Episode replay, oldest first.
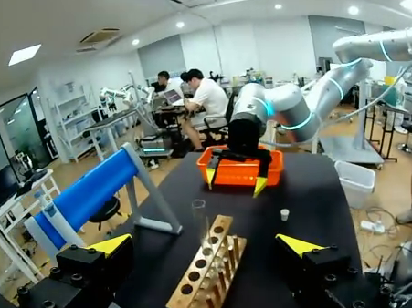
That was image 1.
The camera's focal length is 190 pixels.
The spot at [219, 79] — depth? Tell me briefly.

Depth: 4.70 metres.

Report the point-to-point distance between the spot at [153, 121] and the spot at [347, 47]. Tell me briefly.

Approximately 3.01 metres.

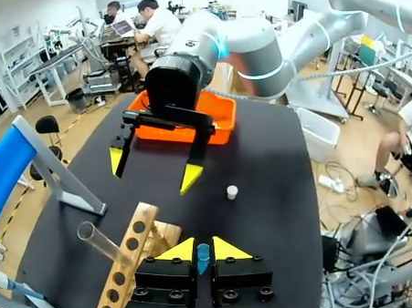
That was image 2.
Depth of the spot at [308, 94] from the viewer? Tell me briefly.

Depth: 2.09 metres.

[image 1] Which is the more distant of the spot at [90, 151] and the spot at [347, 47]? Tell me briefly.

the spot at [90, 151]

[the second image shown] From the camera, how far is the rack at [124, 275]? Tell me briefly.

Close to 0.22 metres.

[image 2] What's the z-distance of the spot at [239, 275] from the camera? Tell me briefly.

About 0.07 metres from the camera.

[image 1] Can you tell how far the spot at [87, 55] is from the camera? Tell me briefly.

It's about 4.02 metres away.

